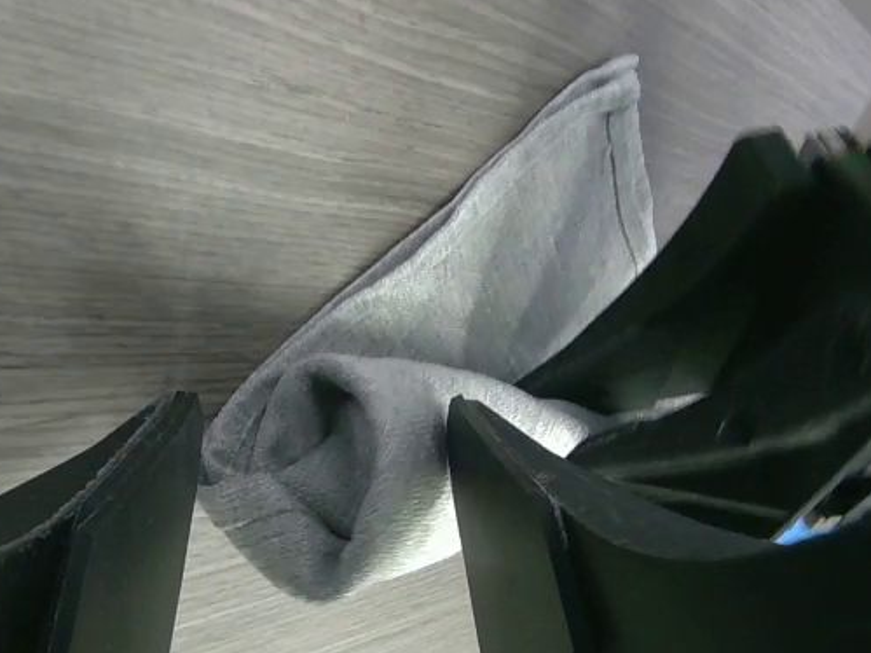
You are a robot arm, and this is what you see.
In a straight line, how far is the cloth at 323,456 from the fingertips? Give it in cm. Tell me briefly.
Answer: From the fingertips, the distance to the cloth at 323,456 comes to 2.8 centimeters.
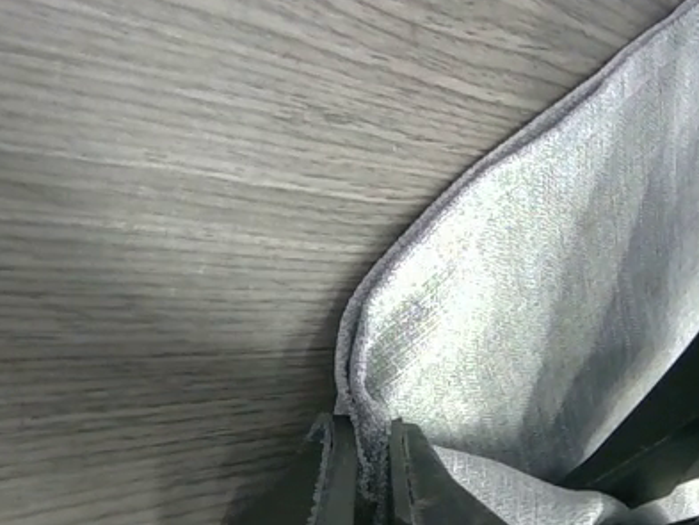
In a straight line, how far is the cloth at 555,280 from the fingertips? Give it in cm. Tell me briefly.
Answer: From the fingertips, the distance to the cloth at 555,280 comes to 7.7 centimeters.
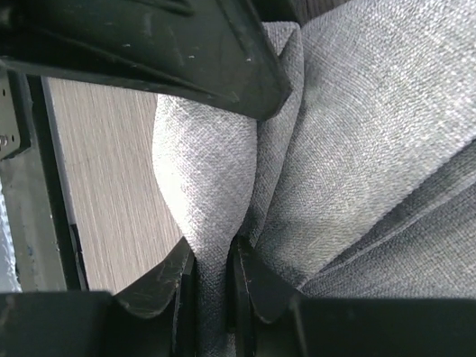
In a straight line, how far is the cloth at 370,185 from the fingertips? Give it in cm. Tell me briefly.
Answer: From the fingertips, the distance to the cloth at 370,185 comes to 6.7 centimeters.
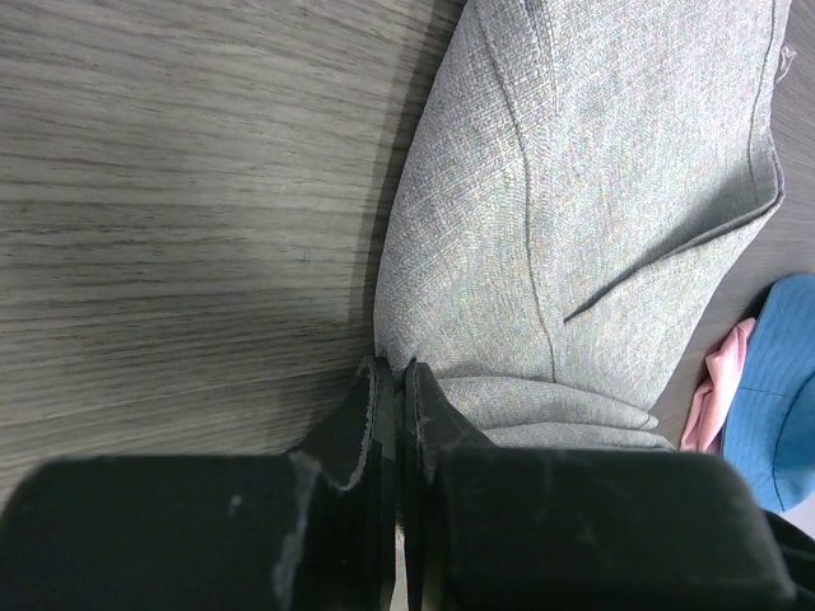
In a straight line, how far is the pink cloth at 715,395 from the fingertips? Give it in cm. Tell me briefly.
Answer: From the fingertips, the distance to the pink cloth at 715,395 comes to 31.3 centimeters.
